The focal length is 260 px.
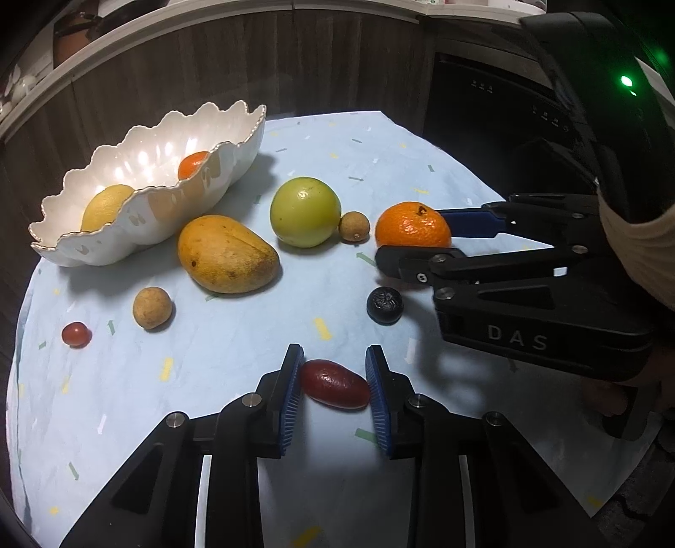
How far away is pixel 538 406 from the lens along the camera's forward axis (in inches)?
4.16

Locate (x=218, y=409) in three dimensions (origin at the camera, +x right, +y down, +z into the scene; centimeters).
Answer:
(-5.8, 6.1, 11.0)

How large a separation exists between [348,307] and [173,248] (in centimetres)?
14.9

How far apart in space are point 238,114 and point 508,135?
0.56m

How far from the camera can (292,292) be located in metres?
0.16

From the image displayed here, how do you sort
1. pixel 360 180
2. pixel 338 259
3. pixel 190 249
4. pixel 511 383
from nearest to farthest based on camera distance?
pixel 511 383 → pixel 190 249 → pixel 338 259 → pixel 360 180

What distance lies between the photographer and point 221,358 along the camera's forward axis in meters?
0.13

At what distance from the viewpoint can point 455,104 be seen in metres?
0.51

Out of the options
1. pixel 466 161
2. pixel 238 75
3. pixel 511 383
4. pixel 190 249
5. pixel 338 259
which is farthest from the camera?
pixel 466 161

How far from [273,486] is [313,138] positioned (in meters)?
0.37

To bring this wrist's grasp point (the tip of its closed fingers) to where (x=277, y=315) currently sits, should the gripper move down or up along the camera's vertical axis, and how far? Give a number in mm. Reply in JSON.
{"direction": "up", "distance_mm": 19}

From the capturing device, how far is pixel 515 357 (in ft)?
0.21

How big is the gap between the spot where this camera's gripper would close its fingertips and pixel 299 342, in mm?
20

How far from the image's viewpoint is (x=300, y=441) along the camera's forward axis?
103mm

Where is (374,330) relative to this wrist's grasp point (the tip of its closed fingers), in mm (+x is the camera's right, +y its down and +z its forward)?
(23, -11, 10)

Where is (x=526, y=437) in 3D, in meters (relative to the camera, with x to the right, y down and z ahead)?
(0.106, 0.084, 0.096)

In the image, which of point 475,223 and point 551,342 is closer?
point 551,342

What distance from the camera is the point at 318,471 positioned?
94mm

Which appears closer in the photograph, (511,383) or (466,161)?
(511,383)

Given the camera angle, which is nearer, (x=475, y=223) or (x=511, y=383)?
(x=511, y=383)

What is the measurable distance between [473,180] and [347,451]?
11.23 inches

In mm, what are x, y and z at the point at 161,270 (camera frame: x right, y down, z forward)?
(-132, -13, 166)

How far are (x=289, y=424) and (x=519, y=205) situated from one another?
0.516 ft

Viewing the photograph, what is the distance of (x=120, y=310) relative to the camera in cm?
14.2

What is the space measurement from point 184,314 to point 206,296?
0.061 feet

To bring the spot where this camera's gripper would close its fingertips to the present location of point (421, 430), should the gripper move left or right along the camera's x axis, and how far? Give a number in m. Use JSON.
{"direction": "right", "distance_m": 0.026}

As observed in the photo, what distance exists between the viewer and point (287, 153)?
283mm
